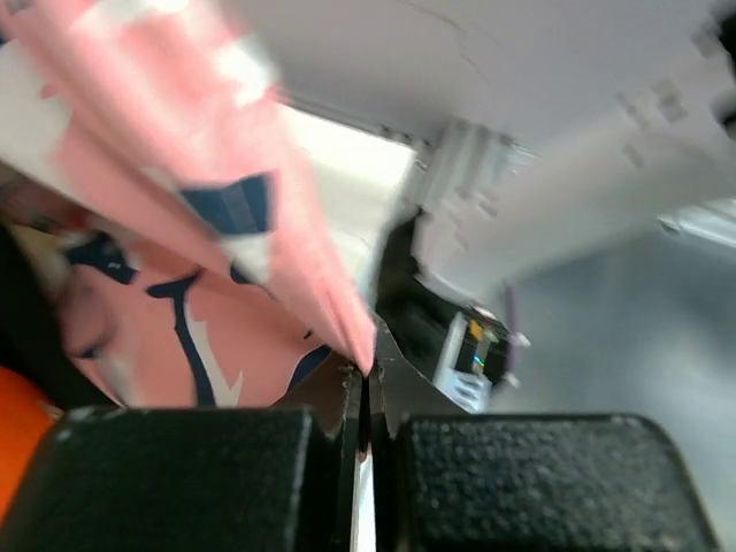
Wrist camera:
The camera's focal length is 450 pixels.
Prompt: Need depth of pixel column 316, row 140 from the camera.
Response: 57.0 centimetres

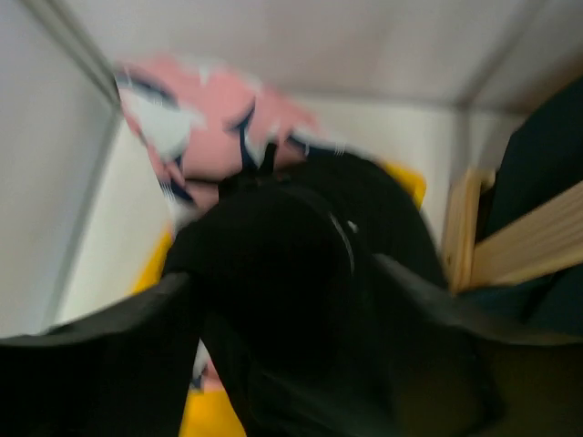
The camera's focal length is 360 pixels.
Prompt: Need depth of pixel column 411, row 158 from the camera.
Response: 46.0 centimetres

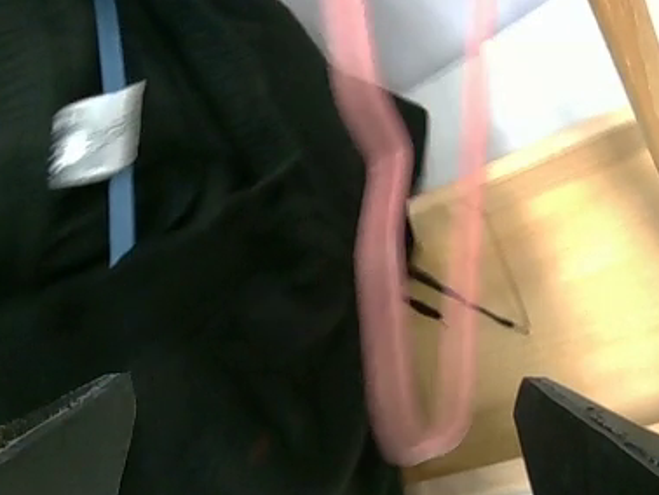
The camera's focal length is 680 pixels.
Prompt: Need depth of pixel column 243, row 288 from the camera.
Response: 26.5 centimetres

